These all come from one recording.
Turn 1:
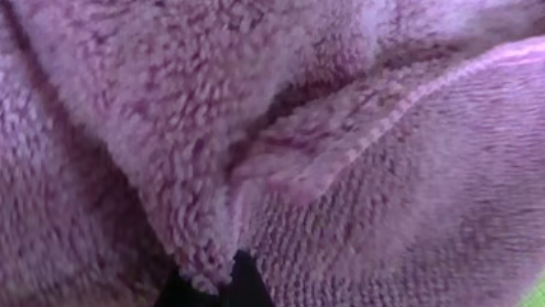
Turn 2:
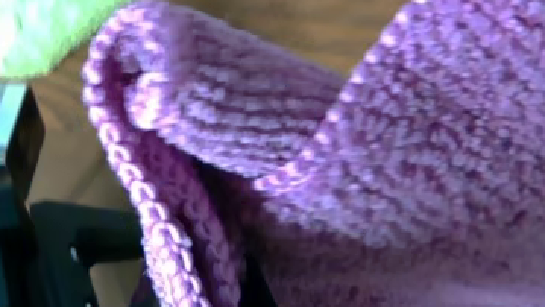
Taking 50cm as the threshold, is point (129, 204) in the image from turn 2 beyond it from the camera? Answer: No
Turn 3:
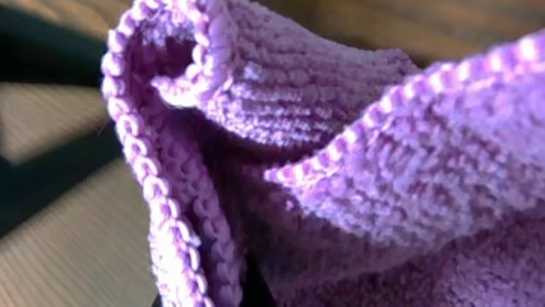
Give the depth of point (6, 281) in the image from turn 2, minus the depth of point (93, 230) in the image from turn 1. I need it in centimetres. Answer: 3.0cm
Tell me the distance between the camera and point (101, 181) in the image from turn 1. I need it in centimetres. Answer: 11.4cm
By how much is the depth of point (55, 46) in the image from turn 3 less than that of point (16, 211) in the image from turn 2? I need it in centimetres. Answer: 2.5cm
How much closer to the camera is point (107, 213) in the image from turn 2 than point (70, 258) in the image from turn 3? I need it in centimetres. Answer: 5.9cm
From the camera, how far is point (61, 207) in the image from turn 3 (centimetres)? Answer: 25.6cm
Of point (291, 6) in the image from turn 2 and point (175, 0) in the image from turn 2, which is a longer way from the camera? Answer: Point (175, 0) in the image from turn 2
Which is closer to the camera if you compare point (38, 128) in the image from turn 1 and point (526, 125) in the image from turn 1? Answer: Point (38, 128) in the image from turn 1
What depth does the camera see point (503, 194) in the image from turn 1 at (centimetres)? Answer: 15.4cm
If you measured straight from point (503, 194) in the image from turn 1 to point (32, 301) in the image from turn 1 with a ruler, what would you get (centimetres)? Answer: 13.1cm
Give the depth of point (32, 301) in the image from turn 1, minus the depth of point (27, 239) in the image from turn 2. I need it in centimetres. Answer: -5.2cm
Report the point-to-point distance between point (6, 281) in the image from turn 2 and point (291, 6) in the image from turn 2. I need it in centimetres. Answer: 15.3cm
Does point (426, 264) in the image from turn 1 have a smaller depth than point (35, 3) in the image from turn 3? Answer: Yes
